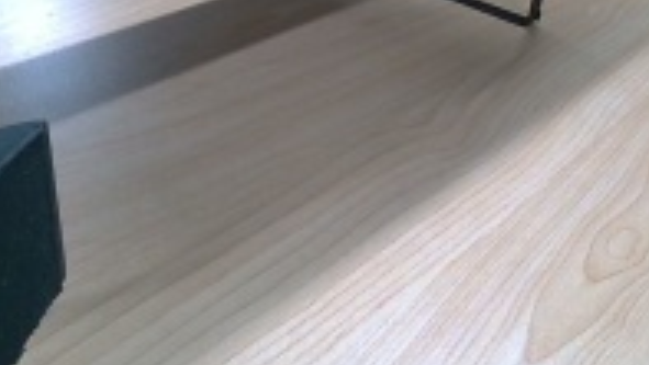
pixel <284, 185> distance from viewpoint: 46 cm
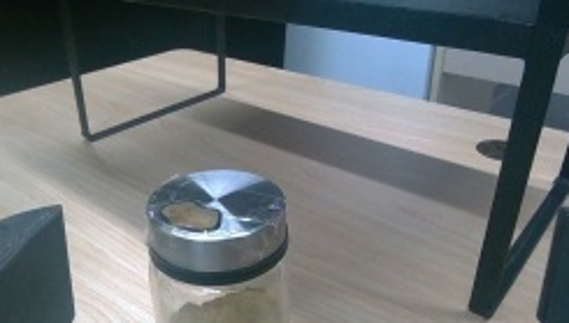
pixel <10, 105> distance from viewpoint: 80 cm
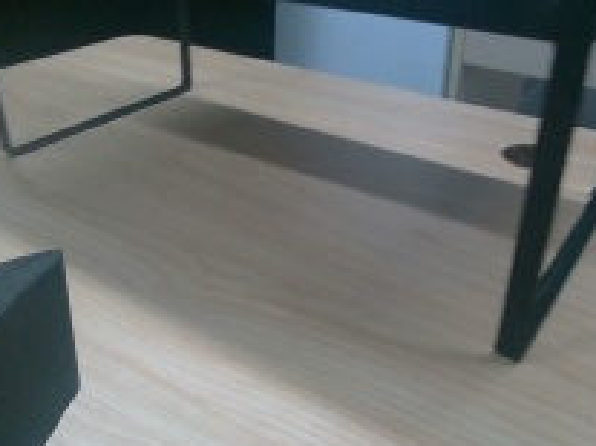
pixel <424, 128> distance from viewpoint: 71 cm
